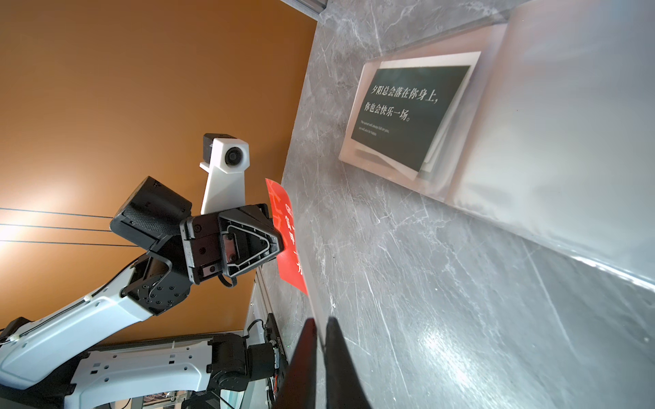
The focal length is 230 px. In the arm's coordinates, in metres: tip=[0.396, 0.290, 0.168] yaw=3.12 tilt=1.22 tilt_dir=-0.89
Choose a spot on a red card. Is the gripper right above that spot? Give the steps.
Red card: at (290, 267)
Where the gripper would land: (508, 313)
Offset right in the picture ≈ -0.111 m
Offset up in the picture ≈ 0.032 m
Picture right, in the arm's axes = (cos(yaw), sin(yaw)) = (cos(3.12), sin(3.12)) = (-1.000, 0.022)
Picture up, in the arm's axes = (-sin(yaw), cos(yaw)) = (-0.022, -1.000)
Move = offset right · picture right + offset up · picture up = -0.111 · (-1.000, 0.022) + 0.032 · (-0.022, -1.000) = (0.110, -0.034) m
Target = tip + move = (0.396, 0.290) + (0.110, -0.034) = (0.506, 0.256) m
Distance to move = √(0.110² + (-0.034)²) = 0.115 m
Lined up (within 0.02 m)? 0.115 ≥ 0.02, so no
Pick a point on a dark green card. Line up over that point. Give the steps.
Dark green card: at (410, 95)
Where the gripper would land: (508, 313)
Offset right in the picture ≈ -0.034 m
Offset up in the picture ≈ 0.199 m
Picture right, in the arm's axes = (cos(yaw), sin(yaw)) = (cos(3.12), sin(3.12)) = (-1.000, 0.022)
Picture up, in the arm's axes = (-sin(yaw), cos(yaw)) = (-0.022, -1.000)
Move = offset right · picture right + offset up · picture up = -0.034 · (-1.000, 0.022) + 0.199 · (-0.022, -1.000) = (0.030, -0.200) m
Target = tip + move = (0.396, 0.290) + (0.030, -0.200) = (0.426, 0.090) m
Distance to move = √(0.030² + (-0.200)²) = 0.202 m
Lined up already (within 0.02 m)? 0.202 ≥ 0.02, so no
